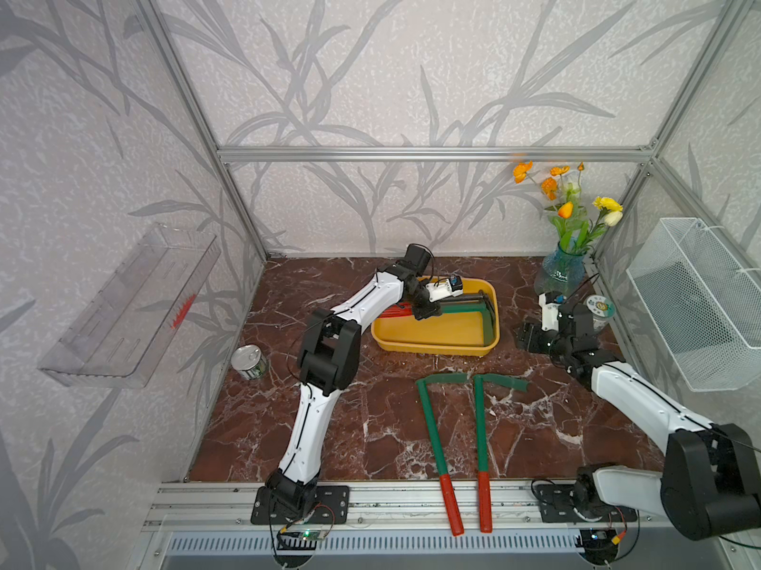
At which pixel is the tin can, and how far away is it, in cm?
(248, 360), 91.9 cm
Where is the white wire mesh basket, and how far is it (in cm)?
(730, 340), 61.0 cm
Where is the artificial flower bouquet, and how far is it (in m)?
(576, 229), 0.965 m
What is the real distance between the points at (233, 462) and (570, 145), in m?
1.181
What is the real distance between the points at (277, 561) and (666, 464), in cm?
71.6
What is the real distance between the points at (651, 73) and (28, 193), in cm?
123.3
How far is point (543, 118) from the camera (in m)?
0.919
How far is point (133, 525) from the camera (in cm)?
70.8
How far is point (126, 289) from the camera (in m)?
0.690
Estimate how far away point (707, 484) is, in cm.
41.6
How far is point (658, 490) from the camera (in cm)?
46.6
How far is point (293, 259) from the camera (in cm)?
123.9
